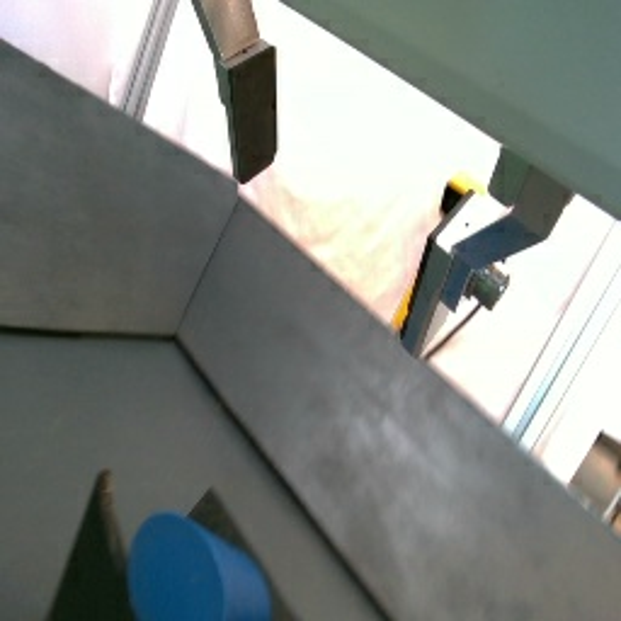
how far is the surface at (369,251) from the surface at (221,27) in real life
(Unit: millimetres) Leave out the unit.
483

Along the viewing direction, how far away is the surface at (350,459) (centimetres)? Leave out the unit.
40.3

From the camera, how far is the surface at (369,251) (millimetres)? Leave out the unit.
592

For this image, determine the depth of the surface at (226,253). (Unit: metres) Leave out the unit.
0.559

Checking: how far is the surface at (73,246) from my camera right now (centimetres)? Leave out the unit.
38.6

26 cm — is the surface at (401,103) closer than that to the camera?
no

